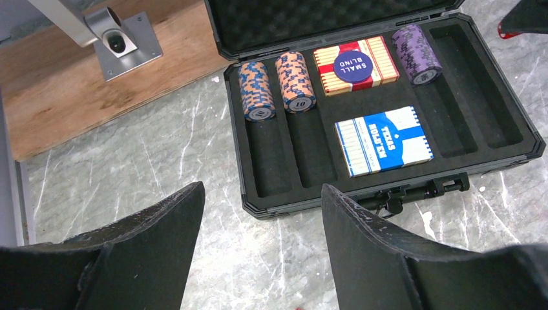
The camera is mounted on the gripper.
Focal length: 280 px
The distance from the gripper fingertips to the hard black case at (484, 137) is what?
Options: 20.6 cm | 31.5 cm | 13.5 cm
31.5 cm
